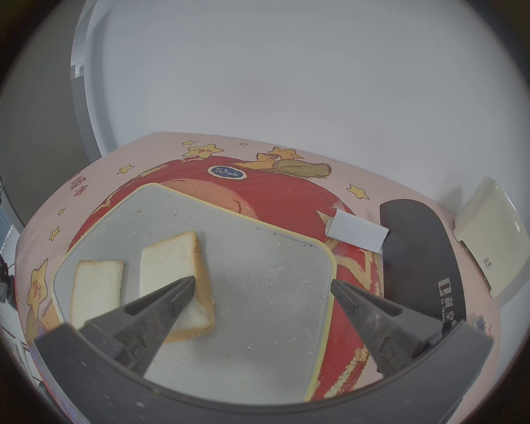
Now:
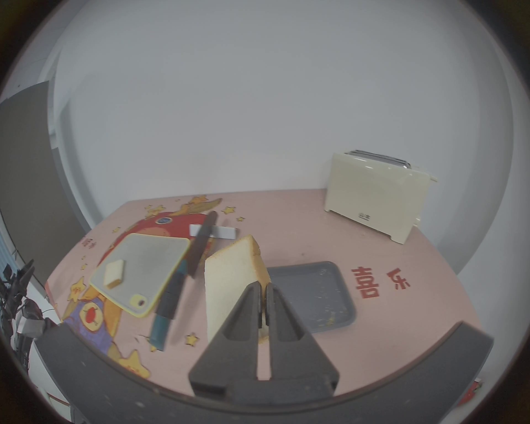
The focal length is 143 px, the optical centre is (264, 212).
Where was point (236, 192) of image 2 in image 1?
[345, 163]
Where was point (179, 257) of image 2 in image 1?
[318, 306]
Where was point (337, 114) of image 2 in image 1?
out of view
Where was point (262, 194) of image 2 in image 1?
[384, 181]
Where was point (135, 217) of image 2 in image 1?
[164, 155]
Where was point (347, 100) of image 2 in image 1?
out of view
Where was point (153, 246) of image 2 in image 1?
[212, 238]
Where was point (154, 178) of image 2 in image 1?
[210, 101]
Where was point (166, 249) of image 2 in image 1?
[260, 263]
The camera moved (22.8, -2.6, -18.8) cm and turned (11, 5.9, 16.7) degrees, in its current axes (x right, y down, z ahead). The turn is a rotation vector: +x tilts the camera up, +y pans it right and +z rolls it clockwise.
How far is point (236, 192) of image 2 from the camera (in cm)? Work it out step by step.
Match in image 1: (345, 163)
Lens distortion: too large to triangulate
Depth by eye ≈ 52.5 cm
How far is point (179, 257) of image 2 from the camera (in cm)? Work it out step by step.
Match in image 1: (318, 306)
Lens distortion: too large to triangulate
Depth by eye ≈ 26.7 cm
